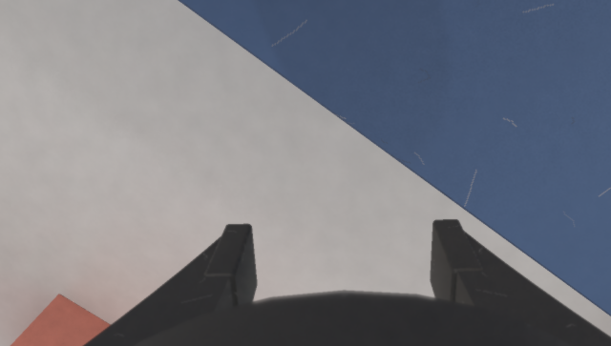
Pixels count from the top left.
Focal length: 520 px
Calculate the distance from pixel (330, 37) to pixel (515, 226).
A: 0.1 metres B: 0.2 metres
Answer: A
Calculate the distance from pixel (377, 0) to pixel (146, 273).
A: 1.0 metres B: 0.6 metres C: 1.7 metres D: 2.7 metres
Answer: C
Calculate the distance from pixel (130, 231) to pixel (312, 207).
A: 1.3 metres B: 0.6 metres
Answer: B
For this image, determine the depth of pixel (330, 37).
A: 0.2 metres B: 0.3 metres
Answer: A
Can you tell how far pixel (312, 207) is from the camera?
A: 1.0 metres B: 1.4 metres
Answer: B
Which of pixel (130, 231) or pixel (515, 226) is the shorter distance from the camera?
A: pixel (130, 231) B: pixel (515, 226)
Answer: B
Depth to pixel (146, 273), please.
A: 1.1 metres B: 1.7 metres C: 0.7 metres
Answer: B
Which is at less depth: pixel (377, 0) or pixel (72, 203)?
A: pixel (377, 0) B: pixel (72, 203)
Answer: A
